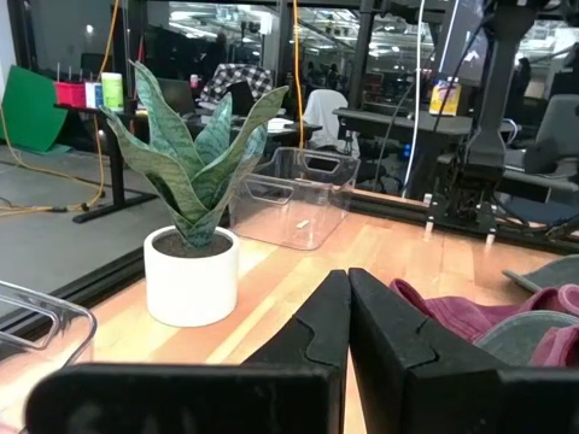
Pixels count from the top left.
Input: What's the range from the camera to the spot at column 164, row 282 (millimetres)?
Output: 384mm
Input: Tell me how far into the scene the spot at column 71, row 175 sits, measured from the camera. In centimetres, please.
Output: 365.2cm
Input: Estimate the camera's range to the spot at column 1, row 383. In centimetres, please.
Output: 31.2cm
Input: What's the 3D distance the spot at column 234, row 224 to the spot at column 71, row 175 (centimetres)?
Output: 361.4cm
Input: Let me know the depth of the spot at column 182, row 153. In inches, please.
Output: 14.1in
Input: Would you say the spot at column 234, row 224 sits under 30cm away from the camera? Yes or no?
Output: no
